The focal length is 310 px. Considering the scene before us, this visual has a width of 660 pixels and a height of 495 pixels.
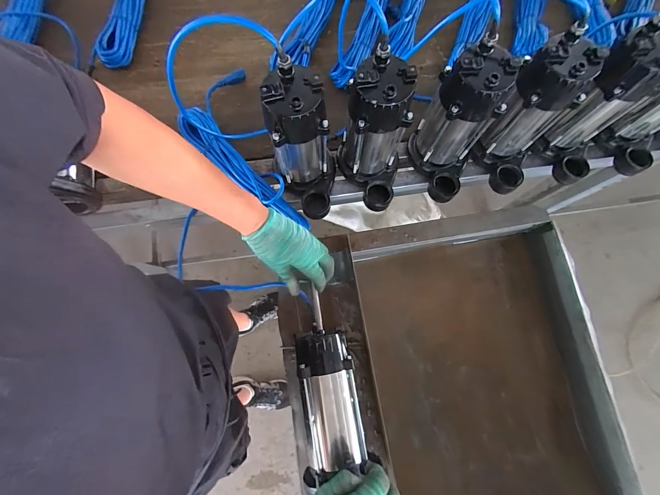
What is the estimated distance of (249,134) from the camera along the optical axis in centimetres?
61.3

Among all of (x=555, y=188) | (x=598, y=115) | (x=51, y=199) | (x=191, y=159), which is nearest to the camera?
(x=51, y=199)

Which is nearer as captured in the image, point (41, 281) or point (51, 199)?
point (41, 281)

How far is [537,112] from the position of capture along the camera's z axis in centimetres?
51.3

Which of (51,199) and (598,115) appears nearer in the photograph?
(51,199)

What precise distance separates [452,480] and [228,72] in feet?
3.23

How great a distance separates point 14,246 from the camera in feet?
0.65

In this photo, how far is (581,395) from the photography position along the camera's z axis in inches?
24.84

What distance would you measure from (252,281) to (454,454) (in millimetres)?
1026

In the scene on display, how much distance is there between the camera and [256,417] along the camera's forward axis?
130.8 centimetres

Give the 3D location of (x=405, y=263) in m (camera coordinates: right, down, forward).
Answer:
(0.185, 0.040, 0.756)

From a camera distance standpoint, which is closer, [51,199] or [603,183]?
[51,199]

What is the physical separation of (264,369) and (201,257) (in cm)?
54.8

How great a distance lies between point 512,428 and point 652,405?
1.39 metres

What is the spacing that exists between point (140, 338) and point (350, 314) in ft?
1.23

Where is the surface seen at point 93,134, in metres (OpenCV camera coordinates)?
(-0.230, -0.110, 0.299)

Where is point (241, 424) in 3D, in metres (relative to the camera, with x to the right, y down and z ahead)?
(-0.197, 0.394, 0.684)

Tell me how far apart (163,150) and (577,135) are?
29.00 inches

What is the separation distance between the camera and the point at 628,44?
0.45 m

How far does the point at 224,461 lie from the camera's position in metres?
0.56

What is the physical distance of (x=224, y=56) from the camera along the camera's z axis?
71.4 cm

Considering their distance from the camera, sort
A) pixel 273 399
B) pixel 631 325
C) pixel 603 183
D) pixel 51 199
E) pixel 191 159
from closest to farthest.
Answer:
pixel 51 199
pixel 191 159
pixel 603 183
pixel 273 399
pixel 631 325

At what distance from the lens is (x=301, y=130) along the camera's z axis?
1.495ft
